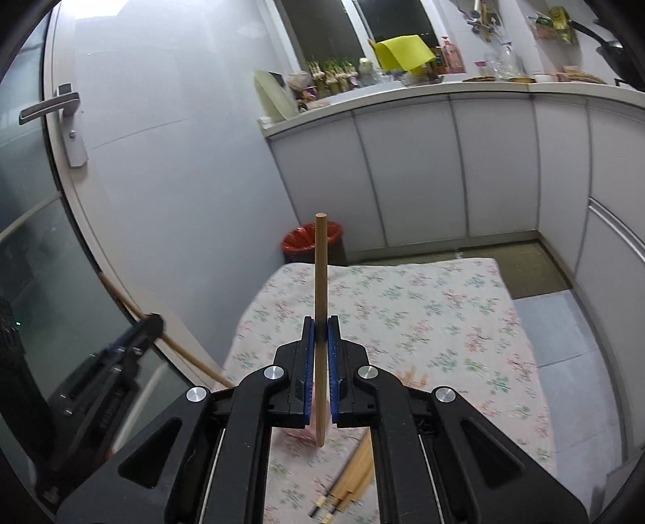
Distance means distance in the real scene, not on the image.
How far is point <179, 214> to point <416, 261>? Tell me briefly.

~0.985m

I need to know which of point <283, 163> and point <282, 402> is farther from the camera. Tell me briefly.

Point <283, 163>, by depth.

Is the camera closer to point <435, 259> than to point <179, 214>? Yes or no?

No

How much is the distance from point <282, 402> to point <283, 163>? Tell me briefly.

Approximately 1.110m.

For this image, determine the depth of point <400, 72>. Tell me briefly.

Depth: 1.087m.

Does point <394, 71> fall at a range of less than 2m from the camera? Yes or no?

Yes

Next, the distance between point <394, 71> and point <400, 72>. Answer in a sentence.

I'd say 0.041m.

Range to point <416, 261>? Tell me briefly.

Approximately 1.107m.

